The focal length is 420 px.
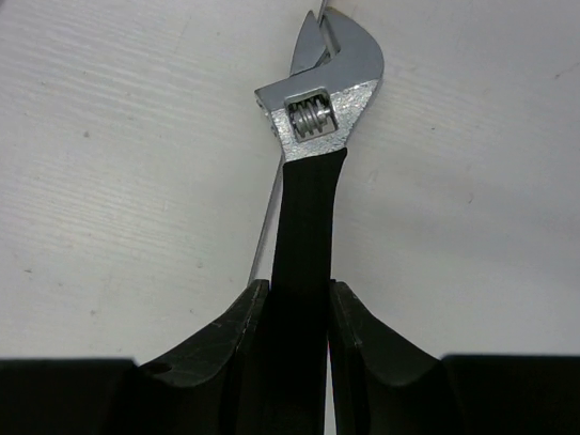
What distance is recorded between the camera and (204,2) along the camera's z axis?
6.69 inches

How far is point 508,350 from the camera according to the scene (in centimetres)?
24.3

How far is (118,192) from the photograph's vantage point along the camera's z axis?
191 mm

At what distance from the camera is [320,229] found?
15.0 cm

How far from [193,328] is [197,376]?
0.521 ft

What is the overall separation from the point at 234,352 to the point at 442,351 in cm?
19.1

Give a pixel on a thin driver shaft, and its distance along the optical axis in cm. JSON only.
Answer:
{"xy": [266, 233], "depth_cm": 20.5}

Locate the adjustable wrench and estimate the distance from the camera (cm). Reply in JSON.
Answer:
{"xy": [308, 190], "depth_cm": 15.6}

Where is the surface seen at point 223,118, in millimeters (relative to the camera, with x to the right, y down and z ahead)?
(-29, -43, 185)

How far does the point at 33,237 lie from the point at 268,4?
147 millimetres

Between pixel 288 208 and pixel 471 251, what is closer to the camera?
pixel 288 208

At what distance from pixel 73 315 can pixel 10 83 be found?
0.109 metres

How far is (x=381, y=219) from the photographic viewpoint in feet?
0.683

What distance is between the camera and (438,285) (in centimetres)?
22.4

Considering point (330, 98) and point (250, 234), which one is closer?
point (330, 98)

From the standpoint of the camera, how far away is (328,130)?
17.2 cm

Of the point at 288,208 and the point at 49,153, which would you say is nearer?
the point at 288,208

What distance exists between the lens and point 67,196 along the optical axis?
189 millimetres

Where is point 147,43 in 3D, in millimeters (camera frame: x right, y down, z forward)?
(-57, -70, 173)
